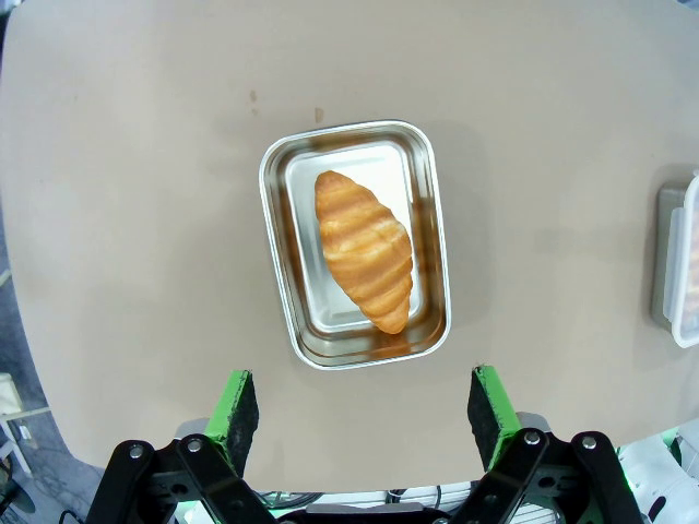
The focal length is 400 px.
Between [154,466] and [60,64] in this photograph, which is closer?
[154,466]

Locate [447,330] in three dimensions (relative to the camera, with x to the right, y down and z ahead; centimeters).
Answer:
(8.0, 5.1, 31.3)

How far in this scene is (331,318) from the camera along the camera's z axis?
1.173ft

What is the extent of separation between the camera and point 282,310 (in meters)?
0.36

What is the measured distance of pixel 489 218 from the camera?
336 mm

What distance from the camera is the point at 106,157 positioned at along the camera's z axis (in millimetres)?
317

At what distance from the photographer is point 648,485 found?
48.1cm

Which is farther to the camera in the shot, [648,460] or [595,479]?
[648,460]

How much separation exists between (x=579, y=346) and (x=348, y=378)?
0.25 m

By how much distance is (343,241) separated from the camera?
0.30 meters

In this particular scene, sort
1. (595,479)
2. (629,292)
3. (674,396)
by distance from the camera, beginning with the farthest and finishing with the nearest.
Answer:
(674,396) → (629,292) → (595,479)

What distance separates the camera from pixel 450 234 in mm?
340

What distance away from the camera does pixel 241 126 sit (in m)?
0.31

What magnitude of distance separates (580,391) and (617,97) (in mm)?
323

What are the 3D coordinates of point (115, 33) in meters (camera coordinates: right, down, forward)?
(-0.224, -0.225, 0.285)

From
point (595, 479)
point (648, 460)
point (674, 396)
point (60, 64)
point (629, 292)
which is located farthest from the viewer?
point (648, 460)

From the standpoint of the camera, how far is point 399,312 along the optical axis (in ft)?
1.06

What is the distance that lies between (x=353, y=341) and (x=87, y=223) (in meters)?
0.28

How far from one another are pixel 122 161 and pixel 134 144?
0.02m

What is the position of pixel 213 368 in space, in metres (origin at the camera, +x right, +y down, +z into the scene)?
(-0.135, 0.100, 0.371)

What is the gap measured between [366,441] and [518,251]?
0.25m

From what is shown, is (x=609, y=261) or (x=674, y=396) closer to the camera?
(x=609, y=261)

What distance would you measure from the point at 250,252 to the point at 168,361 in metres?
0.15
